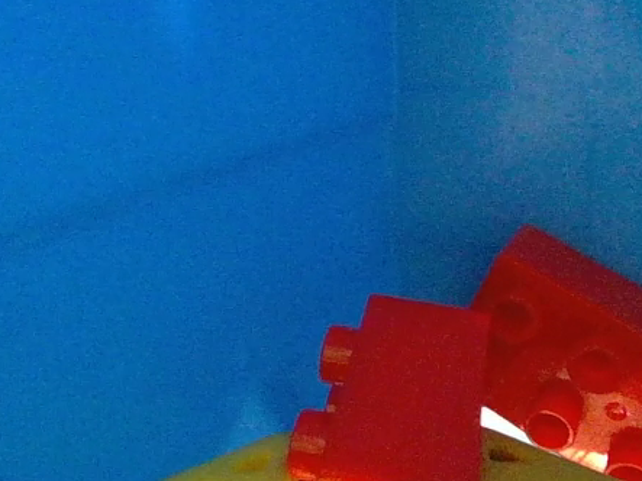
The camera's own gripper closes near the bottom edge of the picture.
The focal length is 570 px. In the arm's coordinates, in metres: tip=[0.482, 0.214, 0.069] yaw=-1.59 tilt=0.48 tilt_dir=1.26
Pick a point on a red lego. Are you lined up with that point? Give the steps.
Red lego: pixel (399, 399)
Where the gripper would land: (377, 462)
Error right in the picture ≈ 0.009 m
Error up in the picture ≈ 0.021 m
Picture right, in the arm's axes = (cos(yaw), sin(yaw)) = (cos(-1.59), sin(-1.59)) = (-0.019, -1.000)
Picture up, in the arm's axes = (-sin(yaw), cos(yaw)) = (1.000, -0.019)
Move = error right · picture right + error up · picture up = 0.009 · (-0.019, -1.000) + 0.021 · (1.000, -0.019) = (0.021, -0.009) m
Goal = tip + move = (0.482, 0.214) + (0.021, -0.009) = (0.503, 0.205) m
Distance to move = √(0.021² + (-0.009)²) = 0.023 m
Lined up (within 0.02 m)? 0.023 ≥ 0.02, so no
